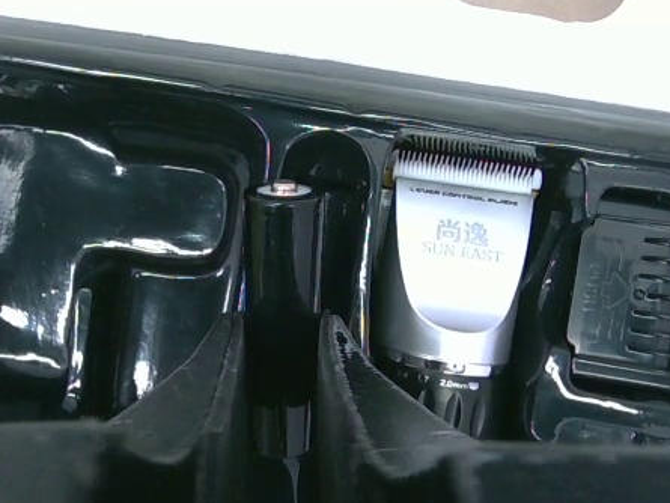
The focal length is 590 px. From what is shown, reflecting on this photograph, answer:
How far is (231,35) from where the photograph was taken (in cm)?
14.0

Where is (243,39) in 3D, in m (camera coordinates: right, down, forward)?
(-0.022, -0.050, 0.140)

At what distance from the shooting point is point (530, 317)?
16.4cm

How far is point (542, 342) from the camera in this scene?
161mm

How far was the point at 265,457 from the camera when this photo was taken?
0.152 m

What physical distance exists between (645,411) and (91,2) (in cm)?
17.3

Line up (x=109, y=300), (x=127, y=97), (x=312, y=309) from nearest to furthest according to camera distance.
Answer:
(x=312, y=309), (x=127, y=97), (x=109, y=300)

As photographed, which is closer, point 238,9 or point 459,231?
point 238,9

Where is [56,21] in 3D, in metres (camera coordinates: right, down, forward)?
(-0.067, -0.055, 0.137)

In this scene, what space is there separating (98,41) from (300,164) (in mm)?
58

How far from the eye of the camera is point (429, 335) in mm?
156

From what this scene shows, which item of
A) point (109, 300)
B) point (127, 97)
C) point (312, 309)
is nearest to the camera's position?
point (312, 309)

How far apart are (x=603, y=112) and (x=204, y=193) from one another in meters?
0.113

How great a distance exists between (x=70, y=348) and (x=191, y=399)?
104 mm

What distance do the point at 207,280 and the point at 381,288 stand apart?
2.21 inches

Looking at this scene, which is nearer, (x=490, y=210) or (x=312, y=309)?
(x=312, y=309)

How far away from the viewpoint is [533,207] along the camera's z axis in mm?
170

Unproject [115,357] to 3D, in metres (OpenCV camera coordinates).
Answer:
(-0.067, 0.032, 0.175)

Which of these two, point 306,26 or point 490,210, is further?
point 490,210

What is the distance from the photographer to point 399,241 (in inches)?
6.30

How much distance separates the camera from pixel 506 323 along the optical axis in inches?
6.32

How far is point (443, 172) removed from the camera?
0.543ft

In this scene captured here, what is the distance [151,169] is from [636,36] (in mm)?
138
